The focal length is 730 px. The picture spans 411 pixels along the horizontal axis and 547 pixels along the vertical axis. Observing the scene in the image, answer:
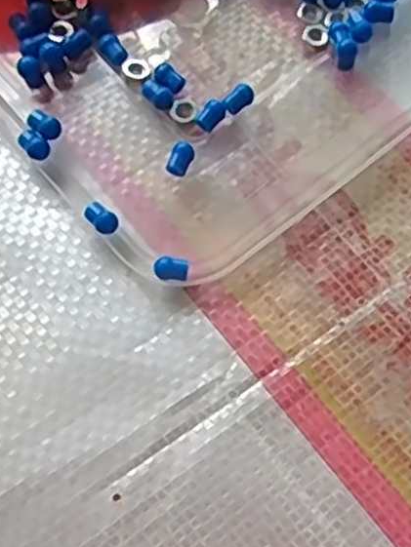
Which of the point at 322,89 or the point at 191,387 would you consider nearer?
the point at 191,387

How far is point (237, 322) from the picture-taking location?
6.57 inches

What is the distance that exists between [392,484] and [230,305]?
5.4 centimetres

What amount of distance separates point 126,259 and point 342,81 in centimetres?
7.3

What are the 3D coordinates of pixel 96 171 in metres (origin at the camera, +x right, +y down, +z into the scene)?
(-0.026, -0.025, 0.184)

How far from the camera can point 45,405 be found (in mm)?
161

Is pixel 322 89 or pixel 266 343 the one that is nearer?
pixel 266 343

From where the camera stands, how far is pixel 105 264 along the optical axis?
0.573 feet

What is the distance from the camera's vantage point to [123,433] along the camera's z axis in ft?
0.516

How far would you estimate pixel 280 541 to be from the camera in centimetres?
14.7

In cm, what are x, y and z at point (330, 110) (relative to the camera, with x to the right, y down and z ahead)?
(3.3, -4.2, 18.7)

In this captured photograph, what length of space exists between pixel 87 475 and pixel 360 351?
65mm

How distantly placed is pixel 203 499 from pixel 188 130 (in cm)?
9.0

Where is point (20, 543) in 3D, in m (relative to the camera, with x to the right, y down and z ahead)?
(-0.037, 0.055, 0.149)

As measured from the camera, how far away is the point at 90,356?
0.165 m

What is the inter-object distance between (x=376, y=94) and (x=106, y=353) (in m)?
0.096

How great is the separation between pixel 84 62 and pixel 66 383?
0.288ft

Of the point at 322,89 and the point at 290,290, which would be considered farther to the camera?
the point at 322,89

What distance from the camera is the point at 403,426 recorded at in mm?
155

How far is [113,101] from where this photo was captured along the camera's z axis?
0.630 feet

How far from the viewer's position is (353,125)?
18.5cm
